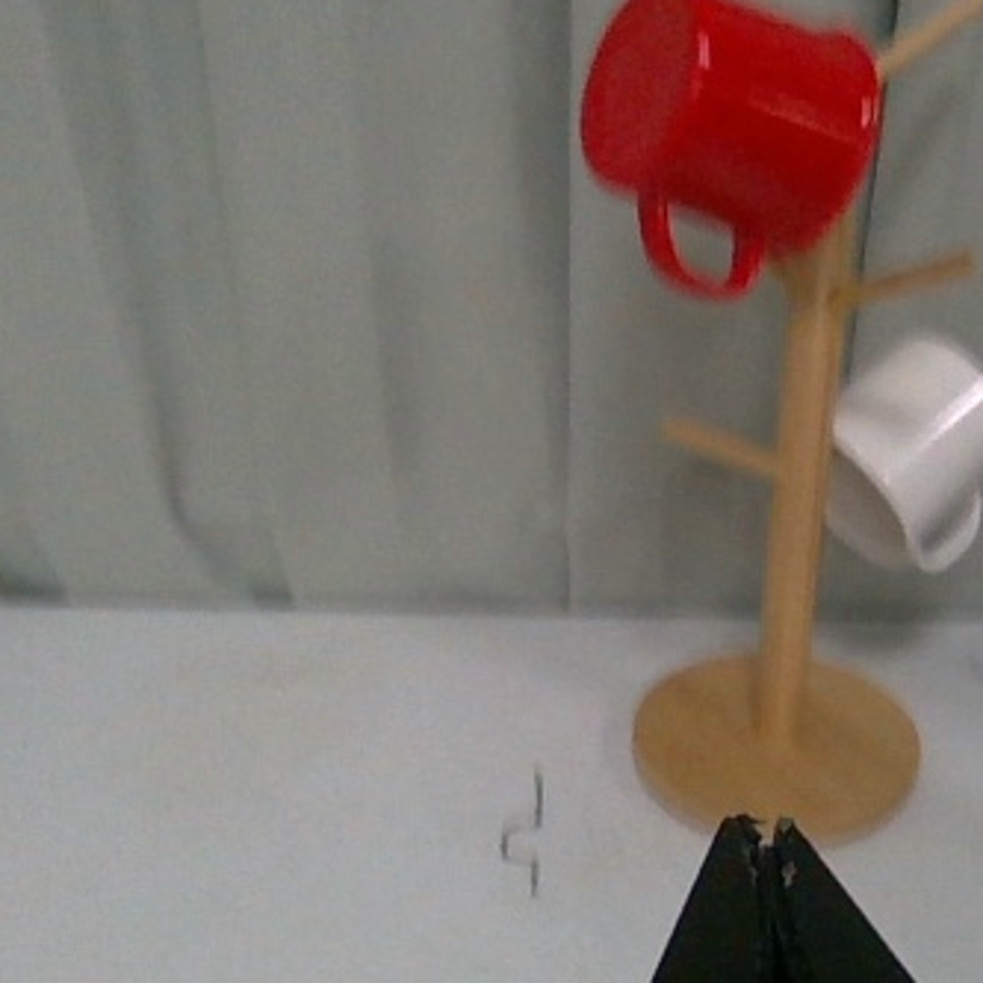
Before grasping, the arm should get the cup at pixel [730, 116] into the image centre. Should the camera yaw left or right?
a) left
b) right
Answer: b
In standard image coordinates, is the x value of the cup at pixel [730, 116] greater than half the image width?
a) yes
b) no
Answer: a
